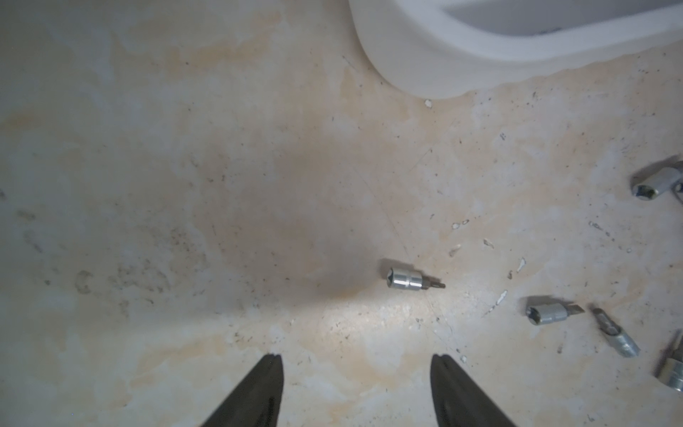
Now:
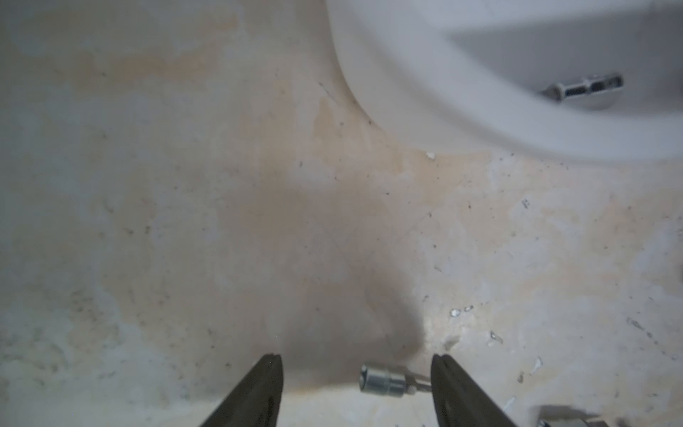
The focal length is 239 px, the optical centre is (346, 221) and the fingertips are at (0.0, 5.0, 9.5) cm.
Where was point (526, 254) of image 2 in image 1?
[506, 176]
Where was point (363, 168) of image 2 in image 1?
[378, 118]
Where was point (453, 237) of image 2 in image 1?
[449, 166]
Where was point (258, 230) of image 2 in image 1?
[304, 172]
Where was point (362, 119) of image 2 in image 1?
[375, 81]
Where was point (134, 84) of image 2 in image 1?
[209, 68]
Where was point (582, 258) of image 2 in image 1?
[550, 176]
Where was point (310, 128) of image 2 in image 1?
[338, 91]
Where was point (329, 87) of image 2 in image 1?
[350, 59]
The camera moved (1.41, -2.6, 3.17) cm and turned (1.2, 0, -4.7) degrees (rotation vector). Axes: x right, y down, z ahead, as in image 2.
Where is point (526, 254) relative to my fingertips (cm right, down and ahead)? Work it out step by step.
In image 1: (506, 176)
Lens distortion: small, but non-square pixels can throw off triangulation
Estimated depth ≈ 10.0 cm
Right of the camera = (x − centre x) × depth / focal length = (526 − 346) × 10.0 / 239 = 7.5 cm
Down from the camera = (y − centre y) × depth / focal length = (254 − 221) × 10.0 / 239 = 1.4 cm
Offset = (right, down, depth) − fingertips = (7.5, 1.4, 10.0) − (0.0, 5.0, 9.5) = (7.5, -3.6, 0.5) cm
Would the fingertips close on that exact spot? no
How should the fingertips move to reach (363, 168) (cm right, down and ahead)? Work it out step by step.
In image 1: (378, 118)
Lens distortion: small, but non-square pixels can throw off triangulation
Estimated depth ≈ 9.2 cm
Right of the camera = (x − centre x) × depth / focal length = (363 − 346) × 9.2 / 239 = 0.7 cm
Down from the camera = (y − centre y) × depth / focal length = (168 − 221) × 9.2 / 239 = -2.0 cm
Offset = (right, down, depth) − fingertips = (0.7, -2.0, 9.2) − (0.0, 5.0, 9.5) = (0.7, -7.0, -0.3) cm
Would the fingertips close on that exact spot? no
